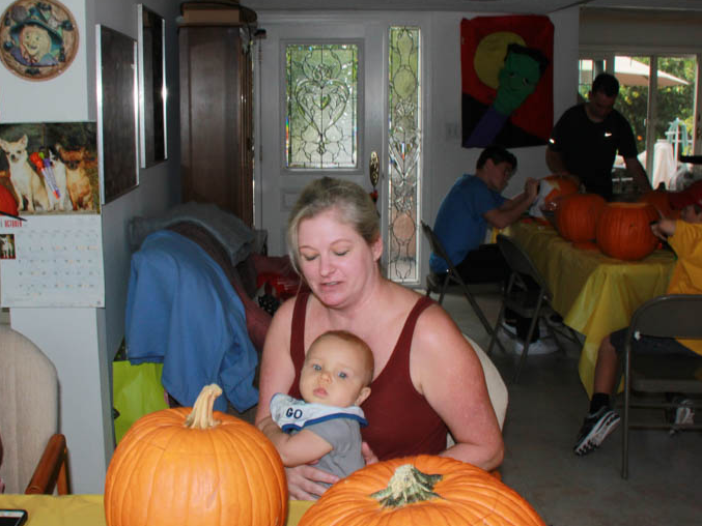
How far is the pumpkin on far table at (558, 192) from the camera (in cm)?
464.1
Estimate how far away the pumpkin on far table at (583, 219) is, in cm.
405.9
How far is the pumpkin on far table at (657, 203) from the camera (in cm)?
422.7
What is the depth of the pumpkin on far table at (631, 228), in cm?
359.2
